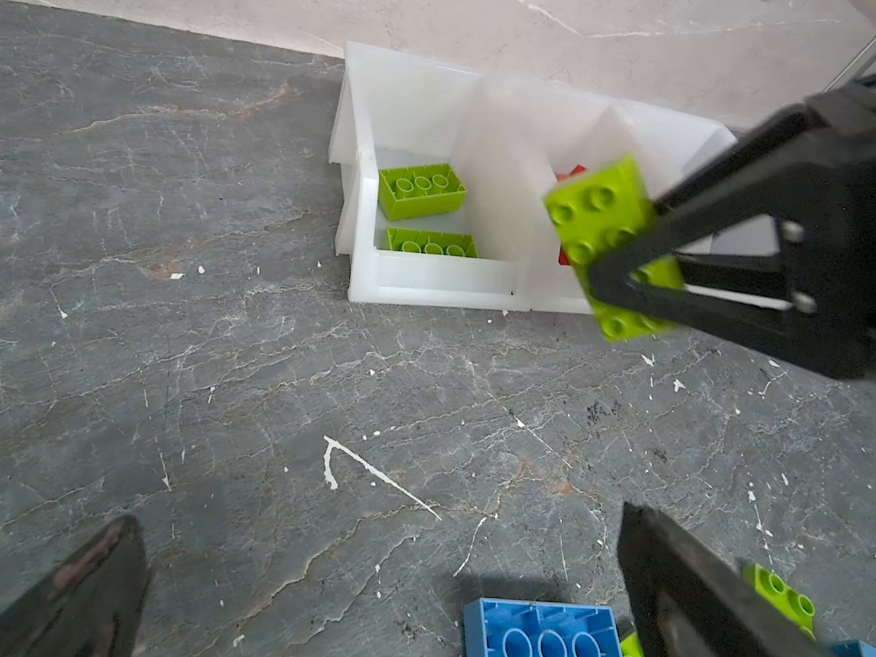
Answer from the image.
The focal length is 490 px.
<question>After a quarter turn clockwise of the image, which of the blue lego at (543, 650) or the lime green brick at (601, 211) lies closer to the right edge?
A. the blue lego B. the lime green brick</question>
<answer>B.</answer>
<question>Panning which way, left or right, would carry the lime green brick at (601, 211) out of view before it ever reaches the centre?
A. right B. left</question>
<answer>B.</answer>
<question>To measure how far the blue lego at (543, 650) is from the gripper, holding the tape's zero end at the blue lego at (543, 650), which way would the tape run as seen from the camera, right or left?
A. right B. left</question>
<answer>B.</answer>
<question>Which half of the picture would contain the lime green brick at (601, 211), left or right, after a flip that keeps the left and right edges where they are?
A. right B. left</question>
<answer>A.</answer>
